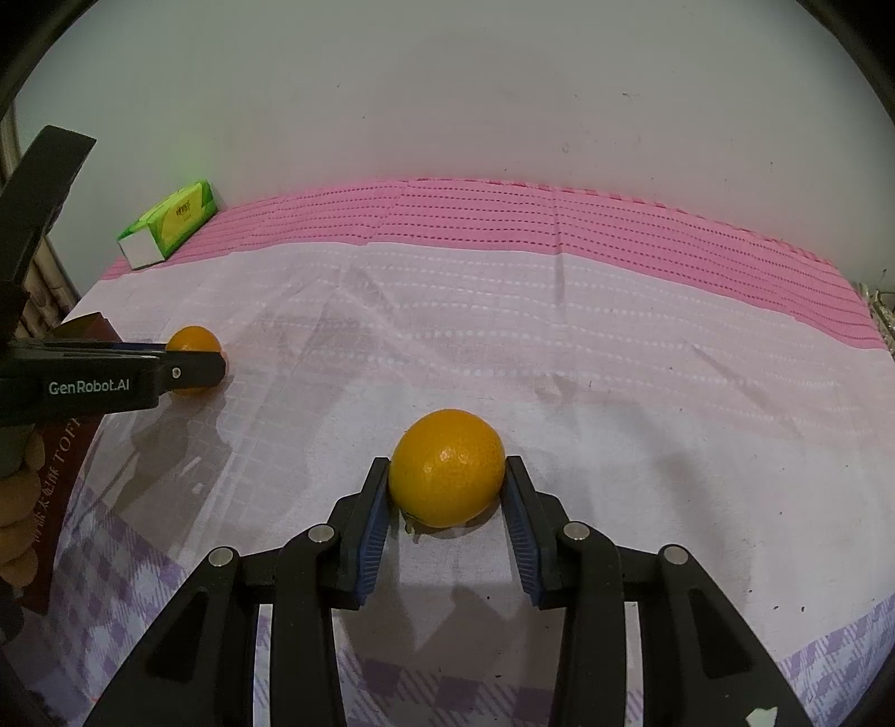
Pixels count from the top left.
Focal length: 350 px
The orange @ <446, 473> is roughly 3.5 cm across.
